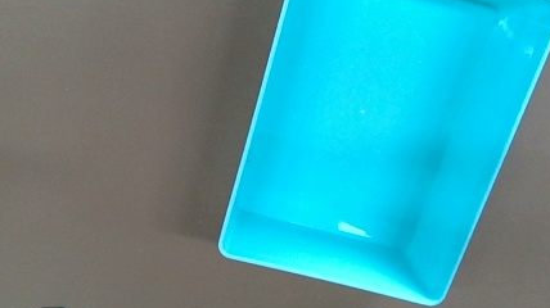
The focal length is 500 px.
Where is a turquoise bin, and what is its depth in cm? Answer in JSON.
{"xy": [273, 108], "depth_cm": 55.9}
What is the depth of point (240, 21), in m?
0.532
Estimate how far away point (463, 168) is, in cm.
50.8
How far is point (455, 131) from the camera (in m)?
0.547
